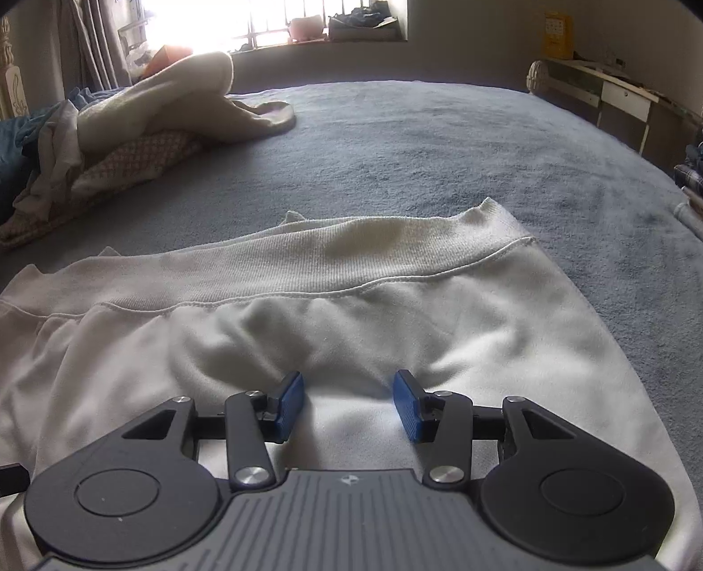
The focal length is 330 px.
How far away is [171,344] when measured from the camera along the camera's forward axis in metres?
0.158

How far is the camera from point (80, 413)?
0.123 m

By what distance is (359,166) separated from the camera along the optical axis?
13.31 inches

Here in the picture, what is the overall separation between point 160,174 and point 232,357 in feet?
1.172

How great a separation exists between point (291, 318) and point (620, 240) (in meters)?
0.299

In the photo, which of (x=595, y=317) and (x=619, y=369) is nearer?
(x=619, y=369)

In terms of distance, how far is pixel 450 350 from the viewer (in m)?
0.152

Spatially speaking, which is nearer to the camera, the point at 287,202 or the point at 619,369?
the point at 619,369

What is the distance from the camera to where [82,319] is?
0.172 meters

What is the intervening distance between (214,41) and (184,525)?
2482mm

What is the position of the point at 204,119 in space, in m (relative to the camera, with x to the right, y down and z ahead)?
(-0.208, -0.239, 0.400)

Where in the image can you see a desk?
(621, 92)

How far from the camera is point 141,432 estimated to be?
0.220ft

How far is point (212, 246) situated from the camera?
0.230m

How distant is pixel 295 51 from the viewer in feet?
4.144

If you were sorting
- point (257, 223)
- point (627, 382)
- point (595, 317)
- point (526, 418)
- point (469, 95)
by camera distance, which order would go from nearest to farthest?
point (526, 418)
point (627, 382)
point (595, 317)
point (257, 223)
point (469, 95)

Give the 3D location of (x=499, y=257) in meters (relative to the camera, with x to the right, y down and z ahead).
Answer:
(0.091, -0.018, 0.191)

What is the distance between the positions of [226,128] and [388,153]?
0.780ft
